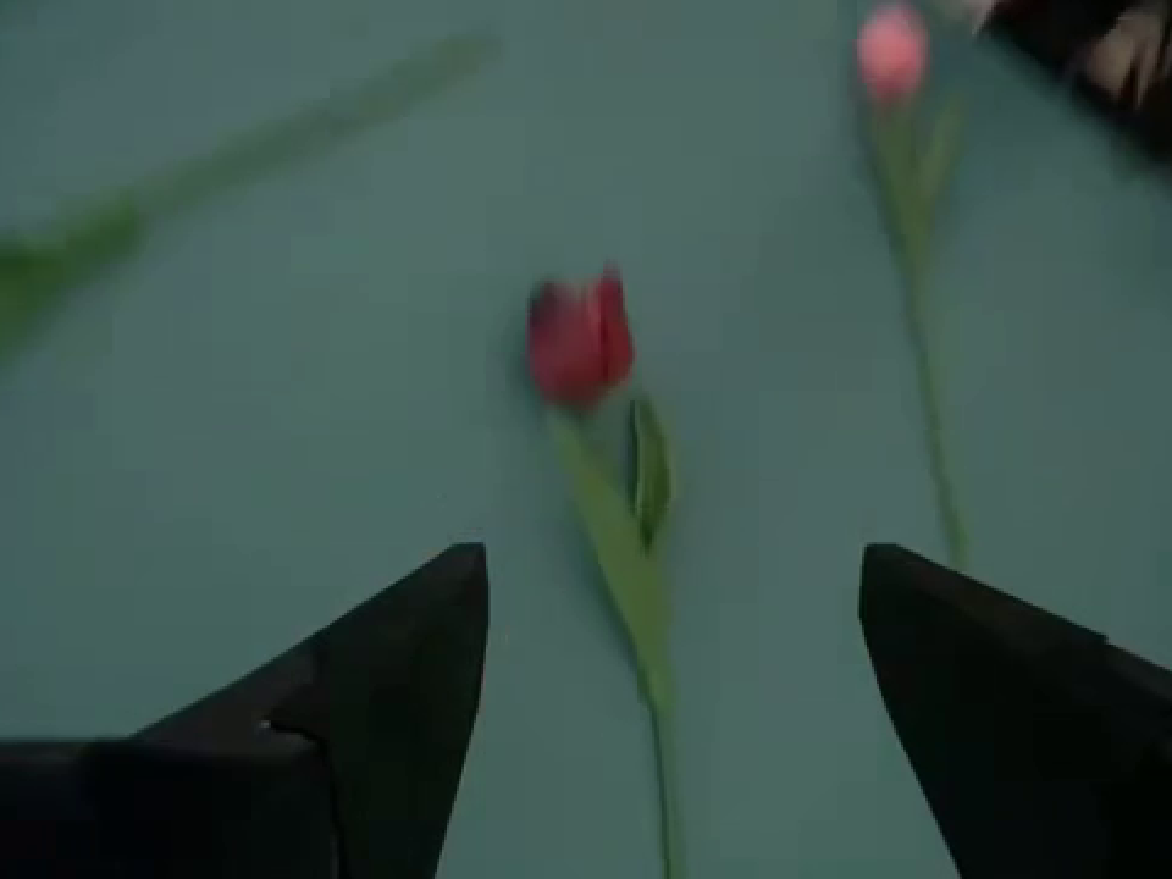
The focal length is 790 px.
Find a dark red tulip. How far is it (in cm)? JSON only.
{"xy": [579, 328], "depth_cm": 27.8}
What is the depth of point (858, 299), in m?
0.375
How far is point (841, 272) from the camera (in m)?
0.377
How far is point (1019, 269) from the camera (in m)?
0.416
